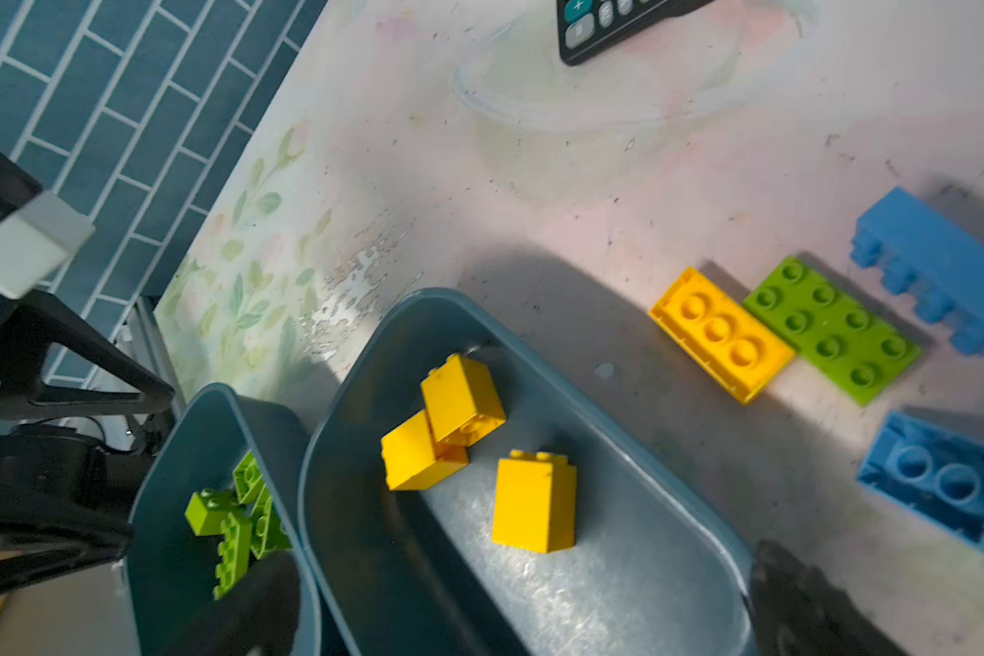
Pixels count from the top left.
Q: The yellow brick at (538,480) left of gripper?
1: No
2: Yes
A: 1
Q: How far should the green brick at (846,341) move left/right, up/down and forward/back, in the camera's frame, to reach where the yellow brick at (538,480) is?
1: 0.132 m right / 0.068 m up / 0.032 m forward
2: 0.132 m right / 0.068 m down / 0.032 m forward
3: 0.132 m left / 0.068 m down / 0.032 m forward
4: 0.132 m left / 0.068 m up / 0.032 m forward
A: 3
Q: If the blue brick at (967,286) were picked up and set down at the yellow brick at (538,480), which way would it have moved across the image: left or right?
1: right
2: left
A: 2
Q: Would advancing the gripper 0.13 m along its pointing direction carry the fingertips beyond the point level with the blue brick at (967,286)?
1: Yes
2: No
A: 1
